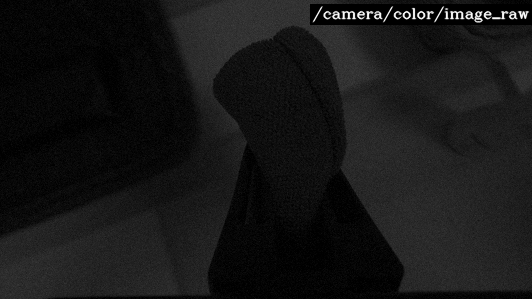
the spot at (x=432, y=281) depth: 25 centimeters
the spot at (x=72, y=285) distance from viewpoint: 28 centimeters
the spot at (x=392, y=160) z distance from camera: 27 centimeters
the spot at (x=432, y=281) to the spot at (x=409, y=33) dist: 26 centimeters
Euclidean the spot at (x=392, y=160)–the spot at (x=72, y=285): 36 centimeters
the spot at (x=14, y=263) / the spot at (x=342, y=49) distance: 43 centimeters
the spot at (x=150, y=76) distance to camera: 30 centimeters
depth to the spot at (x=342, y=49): 30 centimeters
